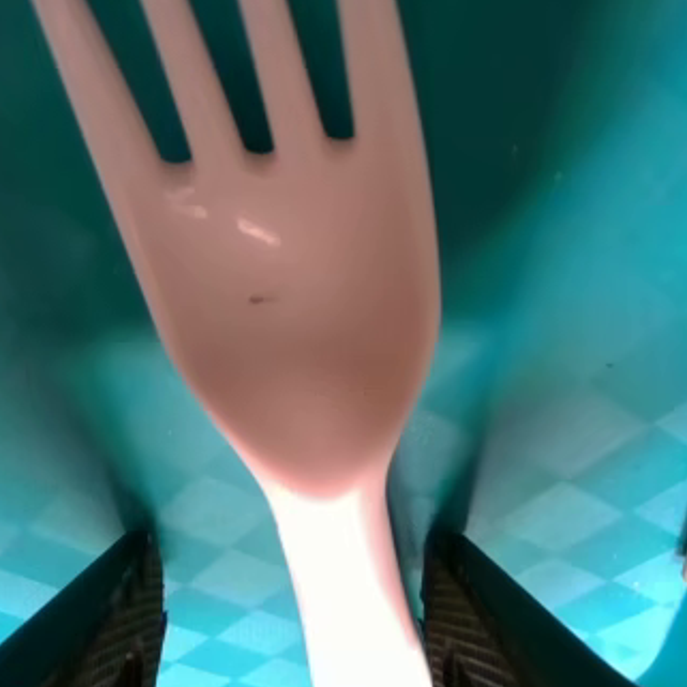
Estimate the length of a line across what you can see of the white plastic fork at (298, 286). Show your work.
True span: about 2.7 cm
Edges: (161, 338), (433, 235)
Apparent span = sqrt((433 - 161)^2 + (338 - 235)^2) = 291 px
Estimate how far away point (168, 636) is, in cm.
11.5
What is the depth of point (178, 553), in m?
0.10
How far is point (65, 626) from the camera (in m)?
0.07
